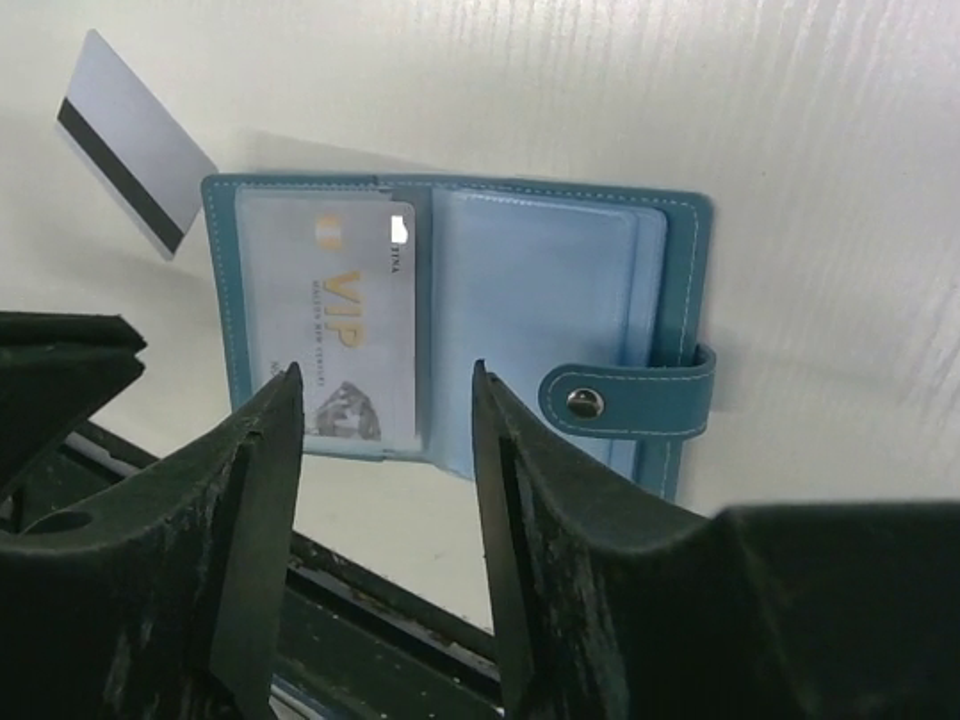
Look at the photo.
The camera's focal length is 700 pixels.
Operator: How far apart, point to point, are the silvery credit card located at (328,264) and the blue card holder located at (565,284)?
1: 35 millimetres
2: 74 millimetres
3: 155 millimetres
Robot: 2
Operator: Does the silvery credit card located at (328,264) measure less than 100 millimetres from side to side?
1: Yes
2: No
Robot: 1
